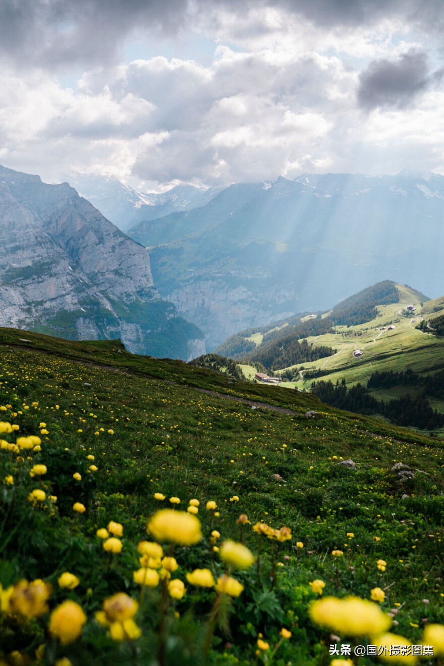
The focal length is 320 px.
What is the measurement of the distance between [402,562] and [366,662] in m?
4.32

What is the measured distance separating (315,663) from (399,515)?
327 inches

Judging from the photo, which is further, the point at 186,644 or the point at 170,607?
the point at 170,607

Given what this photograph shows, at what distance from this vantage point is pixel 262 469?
42.4 ft

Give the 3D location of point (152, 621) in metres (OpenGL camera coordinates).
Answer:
(-0.54, -2.24, -2.46)

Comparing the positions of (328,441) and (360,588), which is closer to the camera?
(360,588)

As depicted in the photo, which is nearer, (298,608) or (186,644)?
(186,644)

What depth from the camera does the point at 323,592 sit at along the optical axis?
4.44 metres

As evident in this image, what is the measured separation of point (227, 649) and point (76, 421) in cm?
1125

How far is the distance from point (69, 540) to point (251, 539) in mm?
4378

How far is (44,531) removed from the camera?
10.1 ft

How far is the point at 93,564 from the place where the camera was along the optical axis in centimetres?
285

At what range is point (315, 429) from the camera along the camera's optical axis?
1124 inches

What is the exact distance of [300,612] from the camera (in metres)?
3.97

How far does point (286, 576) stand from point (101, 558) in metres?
3.04

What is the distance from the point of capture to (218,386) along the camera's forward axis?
5694 cm

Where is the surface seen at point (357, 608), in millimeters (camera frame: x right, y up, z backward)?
(692, -1404, -1608)

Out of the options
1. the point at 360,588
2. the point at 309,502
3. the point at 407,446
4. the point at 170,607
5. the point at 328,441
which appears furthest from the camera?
the point at 407,446

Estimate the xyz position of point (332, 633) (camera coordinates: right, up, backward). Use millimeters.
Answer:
(1256, -3412, -3592)

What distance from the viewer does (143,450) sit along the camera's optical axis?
1151 cm

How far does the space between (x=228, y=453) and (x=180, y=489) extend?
24.7 feet

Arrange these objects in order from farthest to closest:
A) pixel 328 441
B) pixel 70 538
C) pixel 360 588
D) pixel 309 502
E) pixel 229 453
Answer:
pixel 328 441 → pixel 229 453 → pixel 309 502 → pixel 360 588 → pixel 70 538

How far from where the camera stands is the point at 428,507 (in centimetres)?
959
